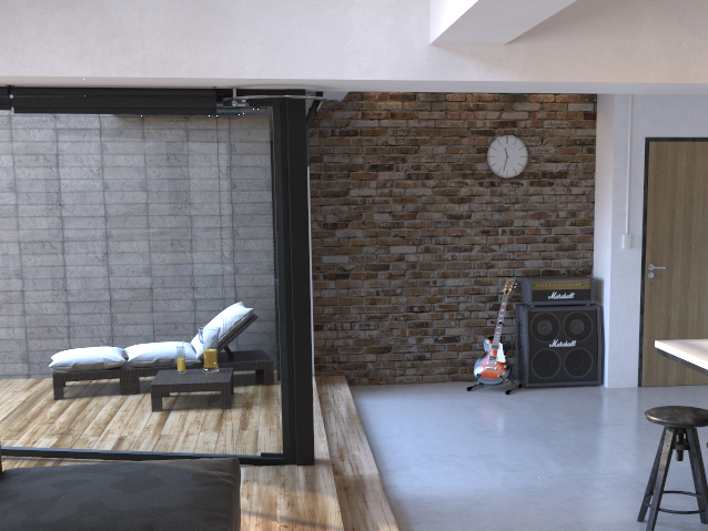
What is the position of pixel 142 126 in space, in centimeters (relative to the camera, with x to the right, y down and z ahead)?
(-114, -75, 554)

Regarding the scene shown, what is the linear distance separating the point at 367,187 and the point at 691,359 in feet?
13.7

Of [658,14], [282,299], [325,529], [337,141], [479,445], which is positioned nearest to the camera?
[325,529]

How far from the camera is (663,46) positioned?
4920mm

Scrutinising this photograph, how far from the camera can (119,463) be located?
4265 mm

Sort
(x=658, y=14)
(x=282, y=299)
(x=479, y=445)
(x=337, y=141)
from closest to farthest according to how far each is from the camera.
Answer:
(x=658, y=14)
(x=282, y=299)
(x=479, y=445)
(x=337, y=141)

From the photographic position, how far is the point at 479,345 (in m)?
8.65

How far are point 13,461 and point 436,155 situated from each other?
4.32 meters

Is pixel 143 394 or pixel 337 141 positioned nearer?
pixel 143 394

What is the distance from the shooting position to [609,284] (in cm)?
823

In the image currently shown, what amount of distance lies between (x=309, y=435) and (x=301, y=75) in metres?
1.96

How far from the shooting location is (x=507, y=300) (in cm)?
864

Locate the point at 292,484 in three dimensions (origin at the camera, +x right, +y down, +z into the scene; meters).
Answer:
(-0.32, 1.15, 5.12)

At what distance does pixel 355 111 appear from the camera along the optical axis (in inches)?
331

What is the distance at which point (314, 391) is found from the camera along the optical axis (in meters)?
7.44

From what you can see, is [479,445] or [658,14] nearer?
[658,14]

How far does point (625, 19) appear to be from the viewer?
490 cm

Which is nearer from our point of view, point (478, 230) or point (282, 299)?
point (282, 299)

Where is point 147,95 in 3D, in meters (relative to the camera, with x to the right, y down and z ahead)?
(-1.05, -0.86, 5.19)

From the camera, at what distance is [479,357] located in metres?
8.35

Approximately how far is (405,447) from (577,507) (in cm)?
159

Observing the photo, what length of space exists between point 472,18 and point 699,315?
5.10 metres

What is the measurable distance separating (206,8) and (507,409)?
4113 millimetres
